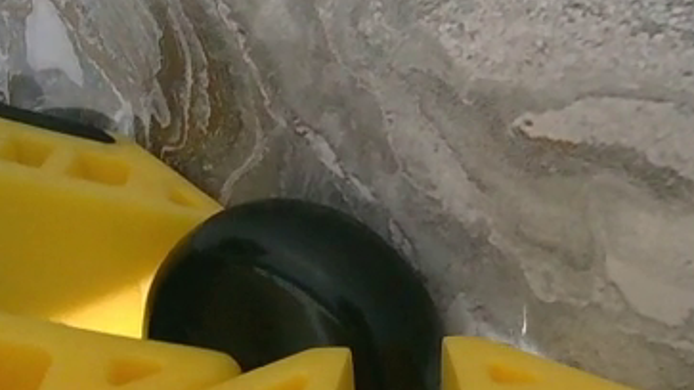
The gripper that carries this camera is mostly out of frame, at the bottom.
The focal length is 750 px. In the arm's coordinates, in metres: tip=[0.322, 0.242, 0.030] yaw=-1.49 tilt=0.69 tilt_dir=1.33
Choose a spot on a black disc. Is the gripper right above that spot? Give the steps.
Black disc: pixel (278, 278)
Where the gripper would land: (400, 372)
Gap right in the picture ~ -0.016 m
Gap up in the picture ~ 0.010 m
Picture right, in the arm's axes = (cos(yaw), sin(yaw)) = (cos(-1.49), sin(-1.49)) = (0.081, -0.997)
Picture up, in the arm's axes = (-sin(yaw), cos(yaw)) = (0.997, 0.081)
Move = gap right * picture right + gap up * picture up = -0.016 * (0.081, -0.997) + 0.010 * (0.997, 0.081) = (0.009, 0.017) m
New position = tip + move = (0.322, 0.242) + (0.009, 0.017) = (0.331, 0.259) m
Distance to move = sqrt(0.009**2 + 0.017**2) = 0.019 m
Lined up (within 0.02 m)? 0.019 < 0.02, so yes
